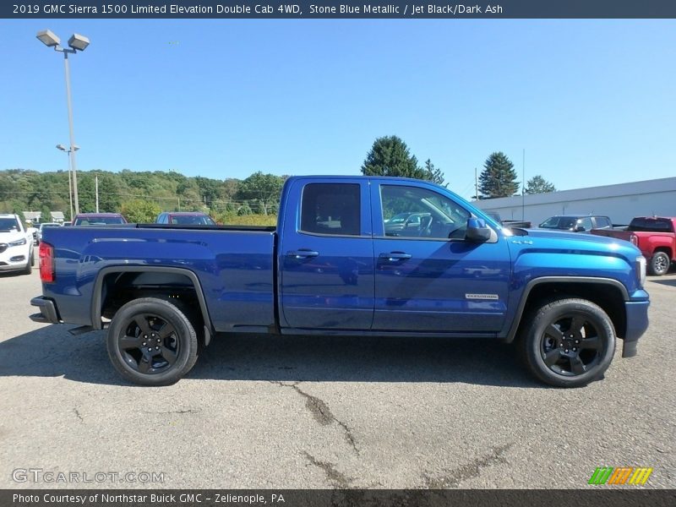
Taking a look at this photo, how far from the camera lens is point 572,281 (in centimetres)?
364

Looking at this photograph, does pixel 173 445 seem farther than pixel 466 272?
No

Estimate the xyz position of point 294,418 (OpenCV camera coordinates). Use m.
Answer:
(-0.35, 1.32, 3.17)

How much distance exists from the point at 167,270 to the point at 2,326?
398 centimetres

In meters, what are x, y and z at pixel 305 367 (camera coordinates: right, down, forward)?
(-0.35, 1.21, 4.20)

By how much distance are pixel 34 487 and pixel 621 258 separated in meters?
4.87

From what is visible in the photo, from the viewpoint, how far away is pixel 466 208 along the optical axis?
3.82 meters

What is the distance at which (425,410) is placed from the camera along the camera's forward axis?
3.31 metres

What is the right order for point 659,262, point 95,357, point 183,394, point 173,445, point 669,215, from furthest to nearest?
point 669,215 > point 659,262 > point 95,357 > point 183,394 > point 173,445

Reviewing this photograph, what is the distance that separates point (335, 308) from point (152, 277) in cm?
185

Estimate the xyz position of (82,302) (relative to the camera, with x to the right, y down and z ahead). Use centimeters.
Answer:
(-242, 47, 375)

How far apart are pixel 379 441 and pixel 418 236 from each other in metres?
1.84

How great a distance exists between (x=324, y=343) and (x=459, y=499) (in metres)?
2.80

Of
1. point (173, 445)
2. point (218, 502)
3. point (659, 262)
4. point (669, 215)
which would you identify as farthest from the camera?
point (669, 215)

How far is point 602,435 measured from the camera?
9.68 ft

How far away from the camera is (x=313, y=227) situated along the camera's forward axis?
149 inches

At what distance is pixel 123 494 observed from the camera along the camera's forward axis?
7.66ft

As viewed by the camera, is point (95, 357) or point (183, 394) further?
point (95, 357)

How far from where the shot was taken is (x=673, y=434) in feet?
9.73

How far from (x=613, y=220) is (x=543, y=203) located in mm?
9316

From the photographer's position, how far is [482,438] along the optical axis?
291cm

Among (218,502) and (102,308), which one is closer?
(218,502)

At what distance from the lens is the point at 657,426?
10.1 feet
